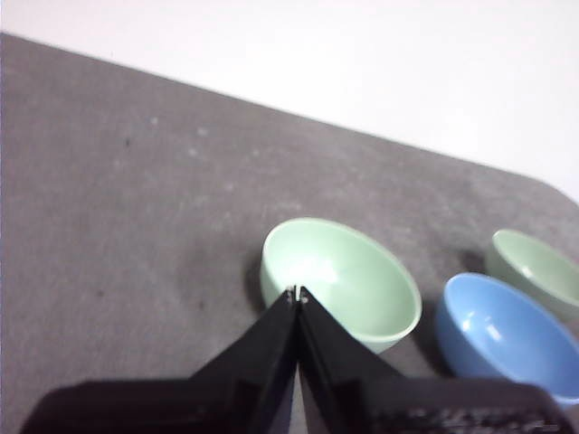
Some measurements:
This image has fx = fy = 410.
Input: What's the fingertip-to-target distance if the target is the blue bowl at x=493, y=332? Reply in plain English.
Output: From the fingertips, the distance to the blue bowl comes to 359 millimetres.
